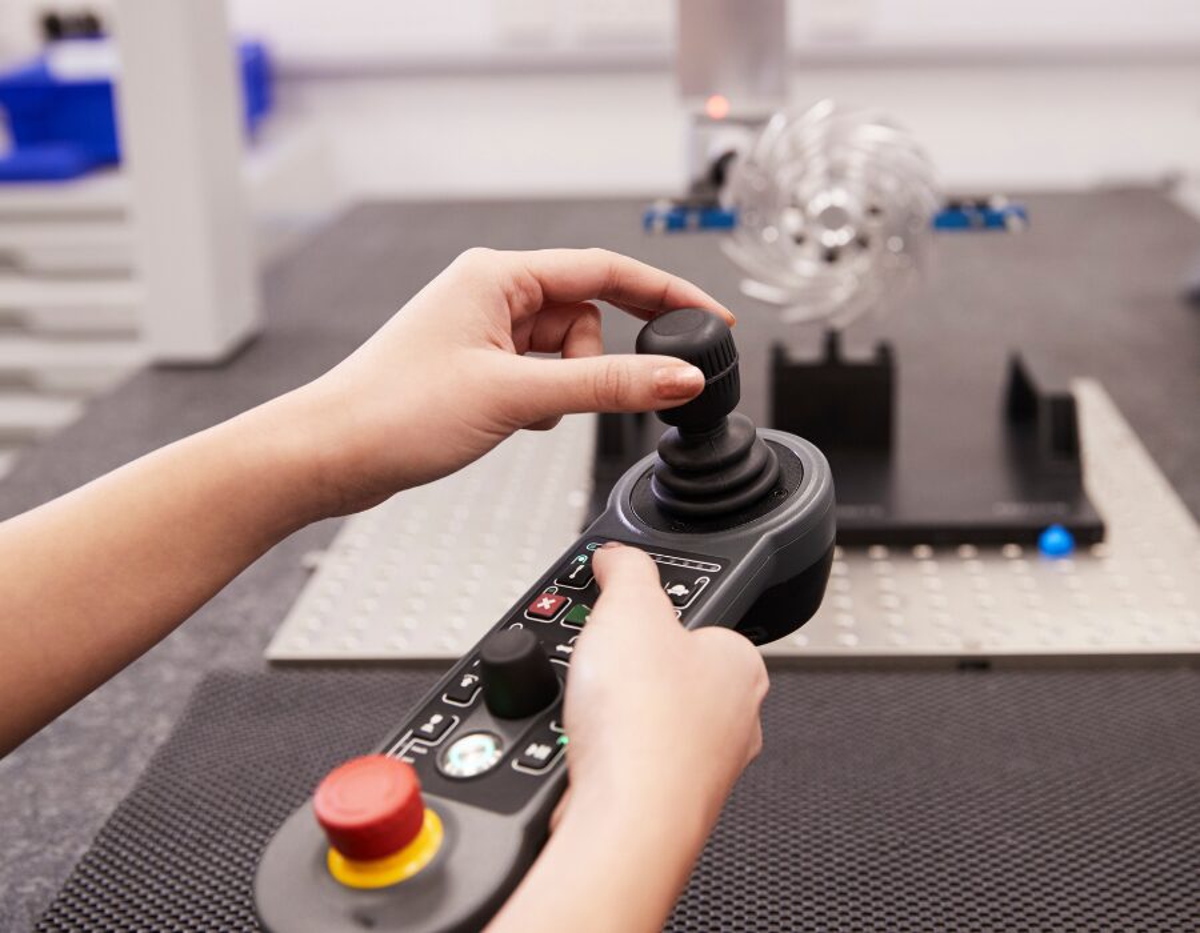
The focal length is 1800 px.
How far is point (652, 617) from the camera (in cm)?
57.8
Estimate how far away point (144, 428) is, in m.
1.116
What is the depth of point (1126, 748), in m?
0.751
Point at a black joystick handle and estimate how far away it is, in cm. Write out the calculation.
Position in the image: (706, 425)
Edges: (687, 308), (722, 516)
Apparent size = √((722 - 687)² + (516 - 308)²) = 211 px
Actual size ≈ 7.7 cm
Distance from the camera = focal length × actual size / apparent size = 1800 × 7.7 / 211 = 65.7 cm
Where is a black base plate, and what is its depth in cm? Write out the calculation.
Position in the image: (915, 449)
Edges: (603, 417), (1079, 473)
Apparent size = √((1079 - 603)² + (473 - 417)²) = 479 px
Actual size ≈ 25.6 cm
Distance from the camera = focal length × actual size / apparent size = 1800 × 25.6 / 479 = 96.2 cm
